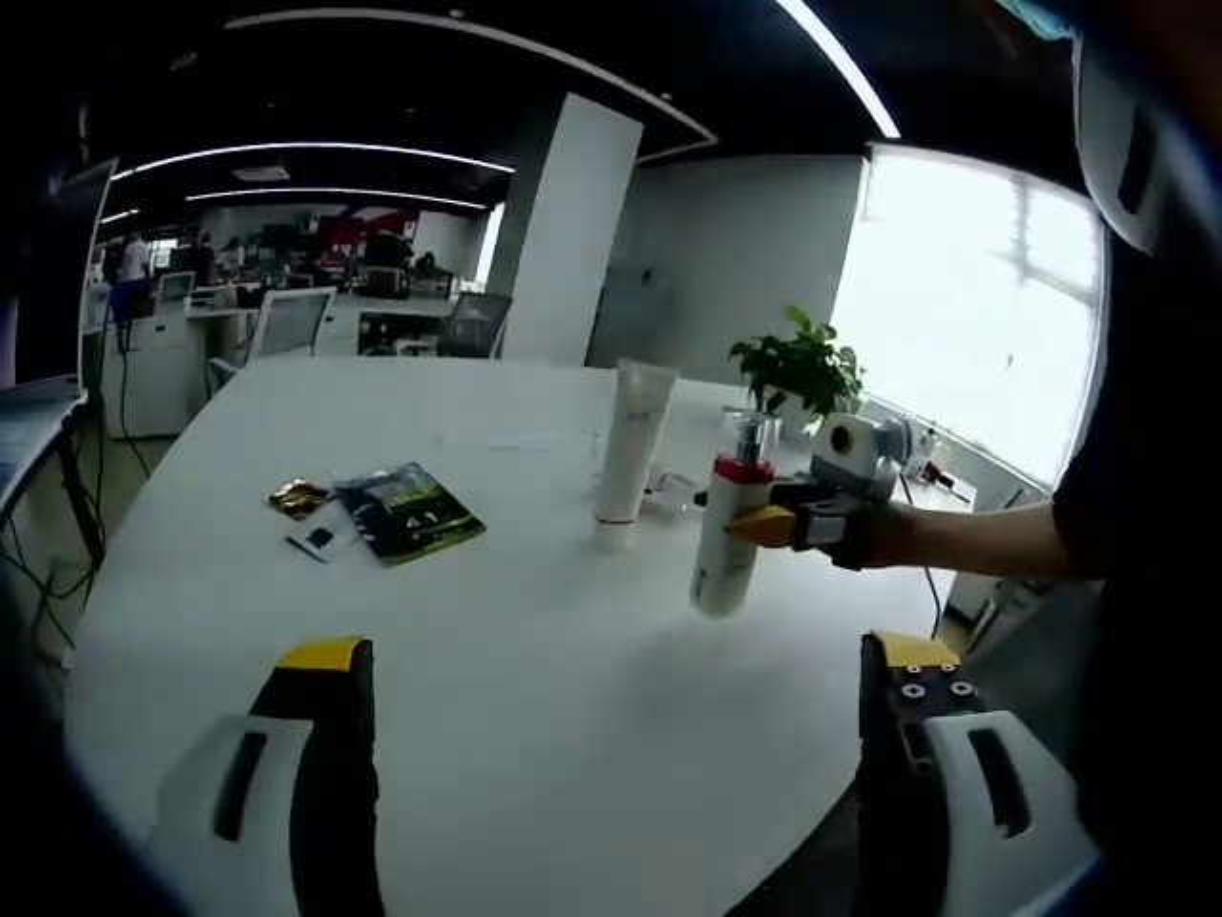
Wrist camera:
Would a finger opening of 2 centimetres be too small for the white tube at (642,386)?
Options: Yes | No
Yes
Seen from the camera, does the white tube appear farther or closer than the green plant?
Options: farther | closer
closer
